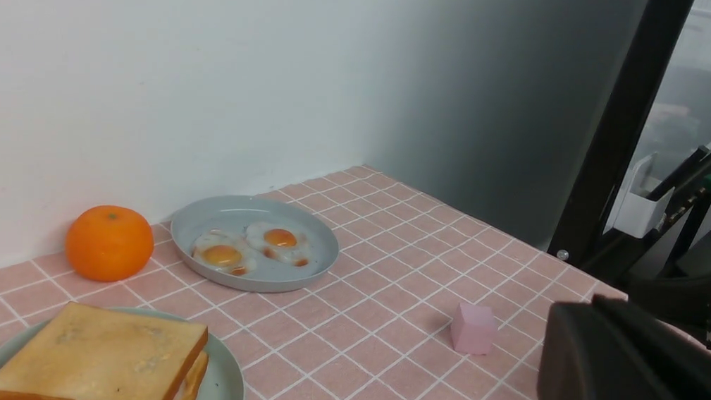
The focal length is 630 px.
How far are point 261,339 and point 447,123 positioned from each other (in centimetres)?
69.1

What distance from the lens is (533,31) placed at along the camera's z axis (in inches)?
51.44

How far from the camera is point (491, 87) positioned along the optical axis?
4.169 feet

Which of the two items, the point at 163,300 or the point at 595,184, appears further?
the point at 595,184

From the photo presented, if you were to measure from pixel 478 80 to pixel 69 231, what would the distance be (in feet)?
2.733

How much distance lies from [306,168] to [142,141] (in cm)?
29.2

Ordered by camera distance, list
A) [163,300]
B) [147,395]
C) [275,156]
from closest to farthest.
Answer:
[147,395], [163,300], [275,156]

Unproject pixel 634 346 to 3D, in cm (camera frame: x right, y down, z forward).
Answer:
(4.3, 2.3, 10.1)

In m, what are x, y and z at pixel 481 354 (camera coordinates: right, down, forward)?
(0.132, 0.162, 0.673)

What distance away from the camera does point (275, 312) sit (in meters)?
0.661

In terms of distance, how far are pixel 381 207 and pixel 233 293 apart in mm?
366

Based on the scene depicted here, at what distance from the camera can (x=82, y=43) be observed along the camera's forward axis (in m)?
0.580

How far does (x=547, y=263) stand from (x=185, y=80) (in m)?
0.566

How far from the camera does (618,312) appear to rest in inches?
4.34

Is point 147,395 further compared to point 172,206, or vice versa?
point 172,206

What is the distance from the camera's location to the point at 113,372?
0.451 m

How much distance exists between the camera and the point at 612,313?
0.362 feet

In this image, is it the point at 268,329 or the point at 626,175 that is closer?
the point at 268,329

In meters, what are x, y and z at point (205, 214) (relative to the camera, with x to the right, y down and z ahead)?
(-0.183, 0.017, 0.774)

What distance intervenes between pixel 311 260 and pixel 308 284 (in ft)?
0.161

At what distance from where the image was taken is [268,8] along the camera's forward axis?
736 millimetres

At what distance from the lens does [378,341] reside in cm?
65.7

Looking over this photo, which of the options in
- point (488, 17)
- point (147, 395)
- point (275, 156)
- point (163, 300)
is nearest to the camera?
point (147, 395)
